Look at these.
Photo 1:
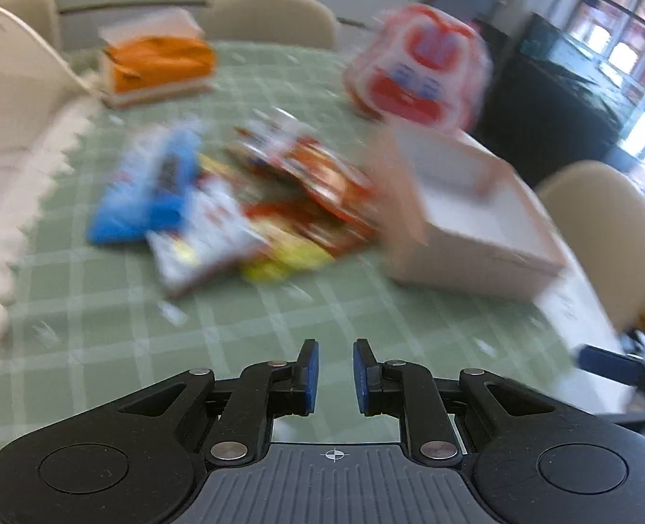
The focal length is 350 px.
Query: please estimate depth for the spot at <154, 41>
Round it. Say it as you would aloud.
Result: thirty-eight centimetres
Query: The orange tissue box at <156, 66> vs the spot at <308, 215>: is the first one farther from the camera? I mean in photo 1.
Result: yep
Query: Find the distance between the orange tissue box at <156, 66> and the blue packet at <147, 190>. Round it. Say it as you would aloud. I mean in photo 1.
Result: twenty-four centimetres
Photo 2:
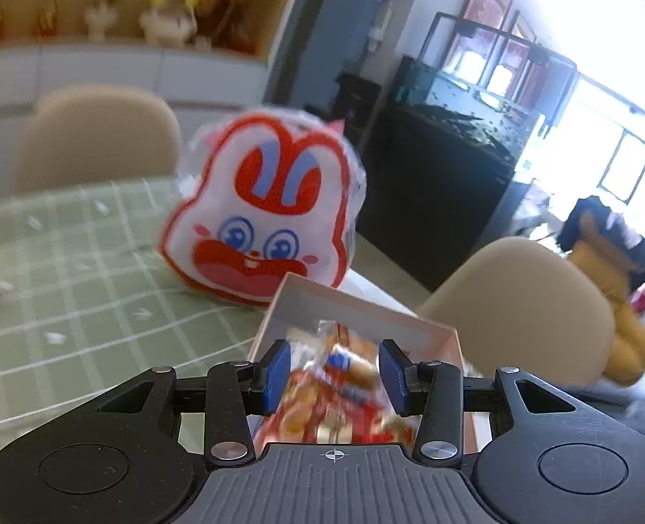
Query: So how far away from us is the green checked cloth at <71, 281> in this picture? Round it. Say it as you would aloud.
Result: thirty-two centimetres
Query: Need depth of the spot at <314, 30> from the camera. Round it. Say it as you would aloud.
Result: two hundred sixty-three centimetres
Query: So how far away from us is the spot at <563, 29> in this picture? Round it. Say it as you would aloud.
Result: two hundred fifty-two centimetres
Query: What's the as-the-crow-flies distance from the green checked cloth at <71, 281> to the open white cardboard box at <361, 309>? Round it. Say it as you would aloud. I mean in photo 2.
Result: thirty-two centimetres
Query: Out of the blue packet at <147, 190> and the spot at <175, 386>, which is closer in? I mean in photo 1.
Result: the spot at <175, 386>
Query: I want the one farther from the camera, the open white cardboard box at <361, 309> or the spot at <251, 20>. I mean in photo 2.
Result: the spot at <251, 20>
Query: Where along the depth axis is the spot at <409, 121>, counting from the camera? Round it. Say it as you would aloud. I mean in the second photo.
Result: two hundred five centimetres
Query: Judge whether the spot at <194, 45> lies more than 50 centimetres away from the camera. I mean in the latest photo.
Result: yep
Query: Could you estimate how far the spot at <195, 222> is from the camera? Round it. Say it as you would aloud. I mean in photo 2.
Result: thirty-three centimetres
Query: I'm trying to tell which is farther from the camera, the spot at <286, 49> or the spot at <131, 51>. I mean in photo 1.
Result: the spot at <286, 49>
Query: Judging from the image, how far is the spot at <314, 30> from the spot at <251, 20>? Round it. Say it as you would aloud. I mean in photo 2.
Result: one hundred seventy-eight centimetres
